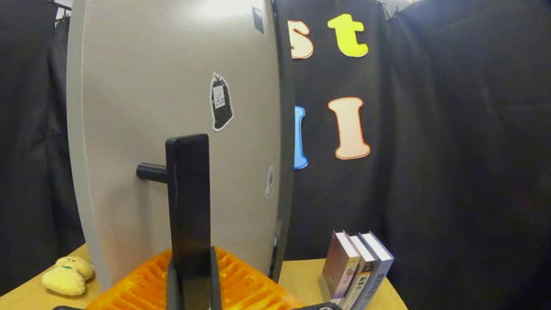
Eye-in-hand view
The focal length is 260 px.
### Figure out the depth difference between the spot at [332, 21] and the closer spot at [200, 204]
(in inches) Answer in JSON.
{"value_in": 38.1}

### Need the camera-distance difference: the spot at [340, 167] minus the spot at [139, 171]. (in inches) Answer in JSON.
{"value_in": 39.3}

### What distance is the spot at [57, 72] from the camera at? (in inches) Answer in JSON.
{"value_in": 32.7}

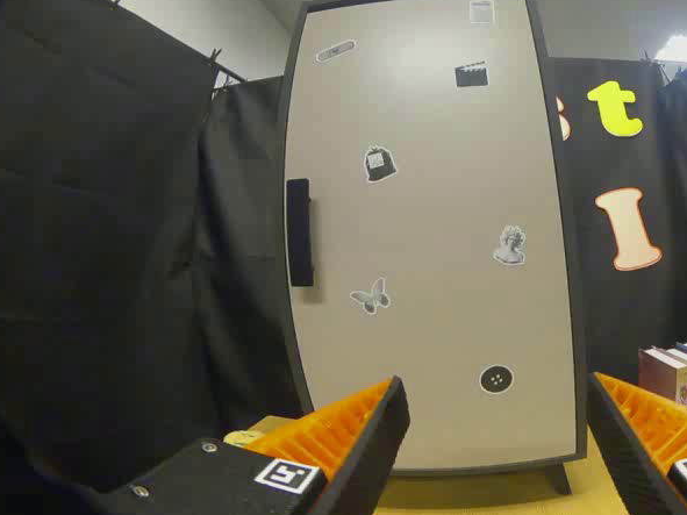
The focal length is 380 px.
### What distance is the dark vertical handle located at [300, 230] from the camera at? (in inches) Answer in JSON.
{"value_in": 18.4}

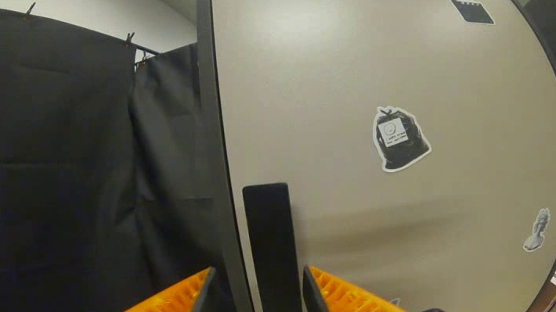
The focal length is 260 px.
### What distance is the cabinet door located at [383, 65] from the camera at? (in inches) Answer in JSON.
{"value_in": 6.9}

